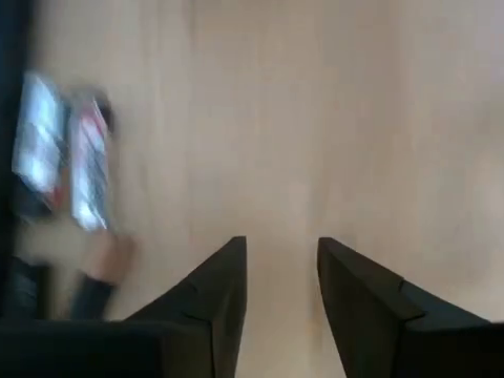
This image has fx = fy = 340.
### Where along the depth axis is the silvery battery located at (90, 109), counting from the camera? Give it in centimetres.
Its depth is about 12.8 centimetres.

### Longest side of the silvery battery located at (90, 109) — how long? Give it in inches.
Around 2.2 inches long.

